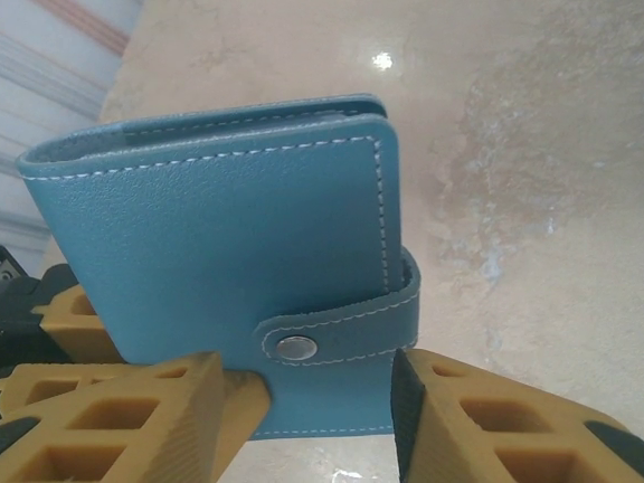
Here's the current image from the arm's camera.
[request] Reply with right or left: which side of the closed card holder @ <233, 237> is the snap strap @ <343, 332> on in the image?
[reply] right
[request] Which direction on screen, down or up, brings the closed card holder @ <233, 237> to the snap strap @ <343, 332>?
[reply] down
